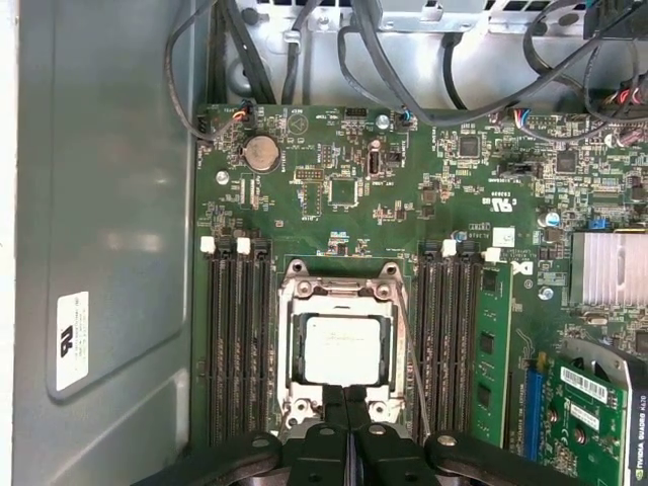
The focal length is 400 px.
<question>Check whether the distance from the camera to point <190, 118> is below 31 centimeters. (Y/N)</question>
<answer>Y.</answer>
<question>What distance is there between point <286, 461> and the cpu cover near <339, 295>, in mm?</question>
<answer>Looks like 134 millimeters.</answer>
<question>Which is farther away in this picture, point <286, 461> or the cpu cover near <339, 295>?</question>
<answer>The cpu cover near <339, 295> is the more distant one.</answer>
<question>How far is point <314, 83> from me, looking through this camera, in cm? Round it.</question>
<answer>25 centimeters, roughly.</answer>
